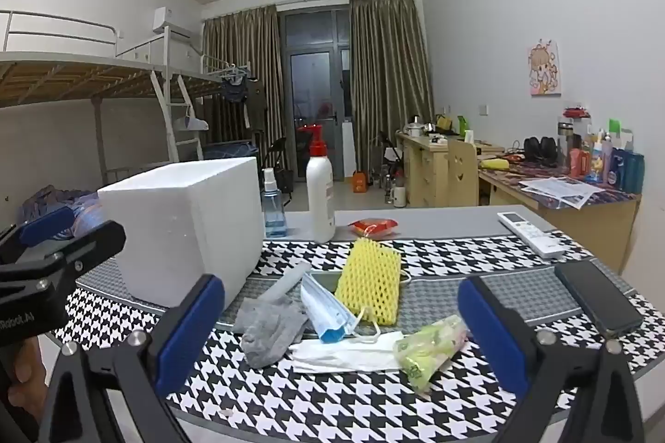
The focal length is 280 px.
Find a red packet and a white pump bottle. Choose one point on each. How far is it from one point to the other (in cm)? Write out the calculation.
Red packet: at (373, 226), depth ~ 49.5 cm
White pump bottle: at (320, 191), depth ~ 46.8 cm
Difference in the image plane ~ 10.9 cm
Depth difference = 49.5 - 46.8 = 2.7 cm
Straight-line distance = sqrt(difference in the image plane**2 + depth difference**2) = sqrt(10.9**2 + 2.7**2) = 11.2 cm
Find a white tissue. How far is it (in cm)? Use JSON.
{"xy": [345, 355], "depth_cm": 22.6}
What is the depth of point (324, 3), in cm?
348.3
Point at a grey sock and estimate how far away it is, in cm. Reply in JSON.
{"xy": [271, 325], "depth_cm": 25.0}
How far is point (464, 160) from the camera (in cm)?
115.6
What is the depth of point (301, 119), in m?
4.078
